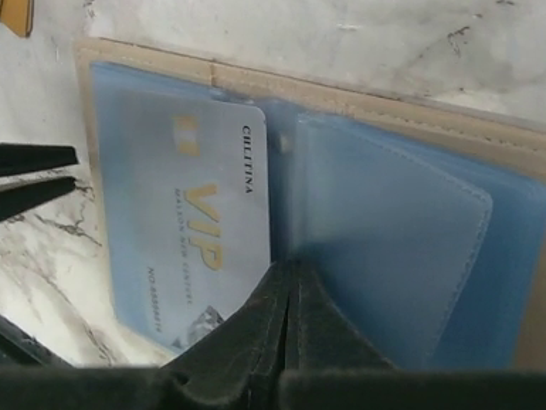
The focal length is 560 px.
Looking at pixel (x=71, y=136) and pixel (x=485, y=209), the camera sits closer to pixel (x=485, y=209).
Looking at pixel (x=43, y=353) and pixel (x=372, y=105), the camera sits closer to pixel (x=372, y=105).
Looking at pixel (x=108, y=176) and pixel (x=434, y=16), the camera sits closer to pixel (x=434, y=16).
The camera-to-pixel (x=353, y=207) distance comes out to 5.1 inches.
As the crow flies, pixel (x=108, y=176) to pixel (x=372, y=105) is 3.9 inches.
